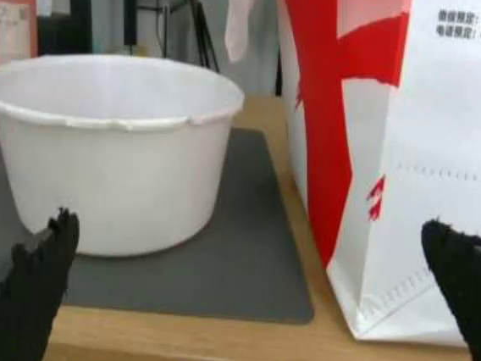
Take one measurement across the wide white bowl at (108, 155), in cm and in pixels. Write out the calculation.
True size ≈ 17.8 cm
Endpoints: (2, 155), (223, 155)
Size in pixels = 223 − 2 = 221 px
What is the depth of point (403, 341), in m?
0.284
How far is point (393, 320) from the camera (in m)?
0.280
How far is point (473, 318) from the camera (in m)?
0.101
